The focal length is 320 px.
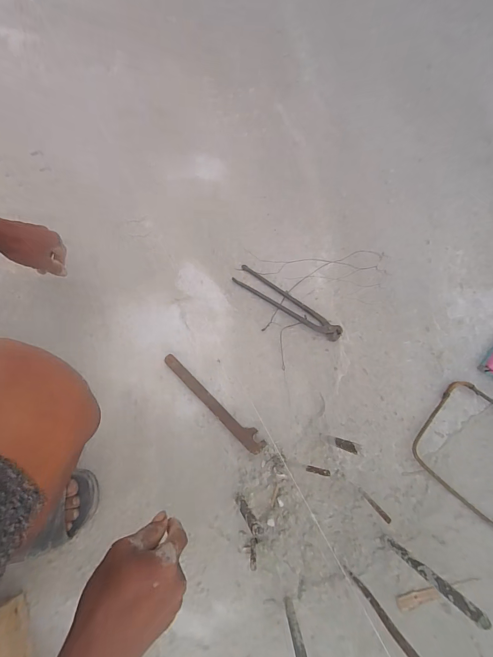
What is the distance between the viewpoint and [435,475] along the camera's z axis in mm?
572

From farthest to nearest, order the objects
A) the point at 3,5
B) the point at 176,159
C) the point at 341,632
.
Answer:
1. the point at 3,5
2. the point at 176,159
3. the point at 341,632

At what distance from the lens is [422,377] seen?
0.618 meters

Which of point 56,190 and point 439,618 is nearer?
point 439,618

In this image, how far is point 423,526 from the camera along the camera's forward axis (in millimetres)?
543

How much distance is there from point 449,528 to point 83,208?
998 mm

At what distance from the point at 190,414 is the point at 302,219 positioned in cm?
49.3

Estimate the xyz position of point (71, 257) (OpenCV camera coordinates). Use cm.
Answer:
(-39.6, -16.2, 73.2)

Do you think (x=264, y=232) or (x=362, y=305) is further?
(x=264, y=232)

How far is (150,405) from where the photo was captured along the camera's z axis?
2.034ft

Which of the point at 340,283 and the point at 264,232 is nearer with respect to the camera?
the point at 340,283

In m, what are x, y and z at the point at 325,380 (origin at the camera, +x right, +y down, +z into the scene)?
(0.152, 0.100, 0.623)

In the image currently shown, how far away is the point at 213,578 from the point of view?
53.4 centimetres

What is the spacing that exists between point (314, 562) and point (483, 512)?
30.2 centimetres

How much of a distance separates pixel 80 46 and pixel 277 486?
1366 mm

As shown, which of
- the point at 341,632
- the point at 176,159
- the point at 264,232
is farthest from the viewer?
the point at 176,159

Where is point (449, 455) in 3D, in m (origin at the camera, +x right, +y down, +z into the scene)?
(0.367, 0.230, 0.583)

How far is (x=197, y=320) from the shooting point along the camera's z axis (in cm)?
66.0

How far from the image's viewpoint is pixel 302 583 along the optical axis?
20.88 inches

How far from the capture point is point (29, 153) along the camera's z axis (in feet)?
2.680

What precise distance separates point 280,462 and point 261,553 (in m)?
0.147

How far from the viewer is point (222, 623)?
51.8cm

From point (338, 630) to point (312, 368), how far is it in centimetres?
41.4
